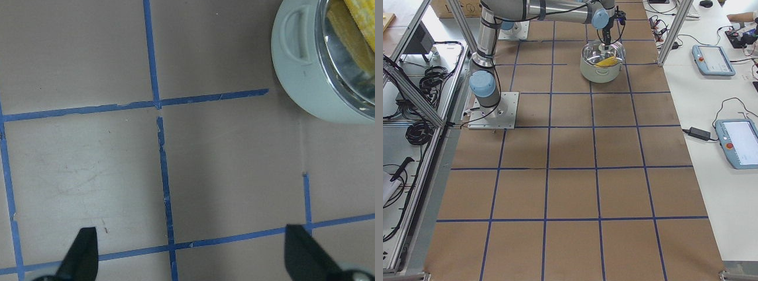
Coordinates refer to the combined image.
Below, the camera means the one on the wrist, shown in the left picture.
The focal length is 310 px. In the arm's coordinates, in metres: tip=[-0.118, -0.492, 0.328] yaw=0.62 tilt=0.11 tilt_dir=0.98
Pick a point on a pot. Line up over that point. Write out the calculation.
Pot: pixel (302, 76)
Going straight down, the gripper lands at: (150, 145)
Gap right in the picture ≈ 0.200 m
Gap up in the picture ≈ 0.103 m
Picture right, in the arm's axes = (cos(yaw), sin(yaw)) = (cos(0.62), sin(0.62)) = (0.814, 0.581)
Picture up, in the arm's axes = (-sin(yaw), cos(yaw)) = (-0.581, 0.814)
Move = gap right * picture right + gap up * picture up = 0.200 * (0.814, 0.581) + 0.103 * (-0.581, 0.814) = (0.103, 0.200) m
Goal = tip + move = (-0.118, -0.492) + (0.103, 0.200) = (-0.015, -0.292) m
Length of the move = sqrt(0.103^2 + 0.200^2) = 0.225 m
Lined up to begin with (within 0.02 m)? 0.225 >= 0.02, so no
